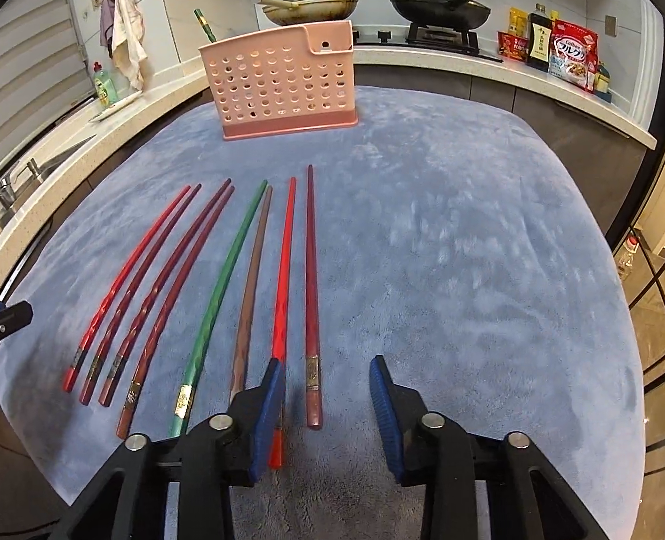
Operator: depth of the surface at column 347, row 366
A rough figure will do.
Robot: 15cm
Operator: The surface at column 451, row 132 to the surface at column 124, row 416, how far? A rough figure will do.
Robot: 45cm
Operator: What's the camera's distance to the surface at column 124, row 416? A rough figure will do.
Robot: 13cm
